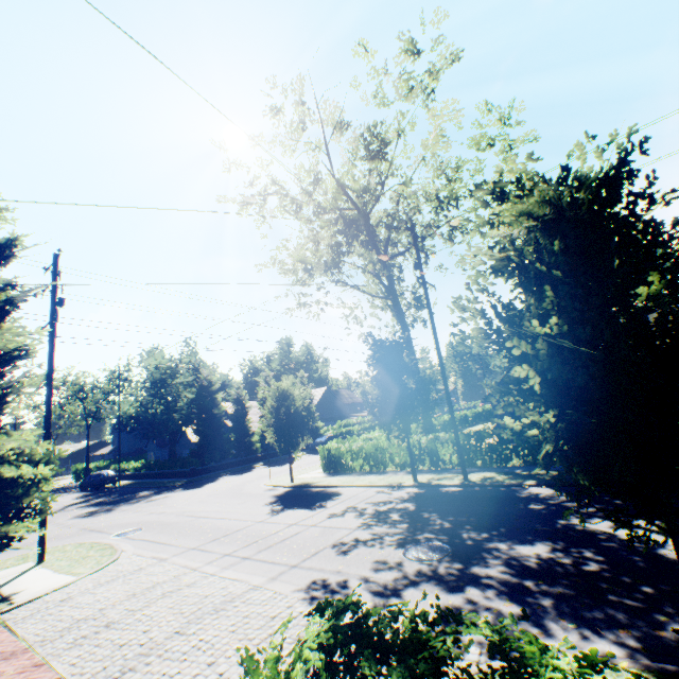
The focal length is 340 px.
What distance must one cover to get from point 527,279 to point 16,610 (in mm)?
13286

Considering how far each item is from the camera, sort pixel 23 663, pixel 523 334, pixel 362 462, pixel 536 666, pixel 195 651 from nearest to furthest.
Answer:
pixel 536 666 → pixel 523 334 → pixel 195 651 → pixel 23 663 → pixel 362 462

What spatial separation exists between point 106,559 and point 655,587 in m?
14.0

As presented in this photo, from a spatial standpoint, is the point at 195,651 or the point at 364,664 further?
the point at 195,651

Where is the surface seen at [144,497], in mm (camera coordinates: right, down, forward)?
(-13718, 11101, 23922)

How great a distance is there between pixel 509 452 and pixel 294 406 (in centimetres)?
1138

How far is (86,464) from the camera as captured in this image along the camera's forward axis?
50719mm

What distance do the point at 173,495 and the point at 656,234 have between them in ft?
86.6

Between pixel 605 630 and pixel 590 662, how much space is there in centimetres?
400

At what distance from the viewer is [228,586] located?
7.77 meters

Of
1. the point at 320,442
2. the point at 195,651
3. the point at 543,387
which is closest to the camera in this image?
the point at 543,387

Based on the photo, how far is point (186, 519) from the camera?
15297 millimetres

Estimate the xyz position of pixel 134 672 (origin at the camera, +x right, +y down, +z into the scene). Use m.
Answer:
(-3.21, 5.20, 5.31)

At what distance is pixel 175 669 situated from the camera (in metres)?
5.20

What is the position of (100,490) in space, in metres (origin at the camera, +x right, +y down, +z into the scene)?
(-23.06, 14.57, 32.72)

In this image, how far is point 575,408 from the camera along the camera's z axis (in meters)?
4.03

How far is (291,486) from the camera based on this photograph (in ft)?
63.7

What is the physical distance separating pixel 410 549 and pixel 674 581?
4.86 metres

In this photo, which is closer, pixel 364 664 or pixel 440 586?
pixel 364 664

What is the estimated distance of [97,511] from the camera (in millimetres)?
20688

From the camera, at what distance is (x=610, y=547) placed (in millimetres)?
7016

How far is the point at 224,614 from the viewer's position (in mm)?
6504

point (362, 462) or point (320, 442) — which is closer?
point (362, 462)
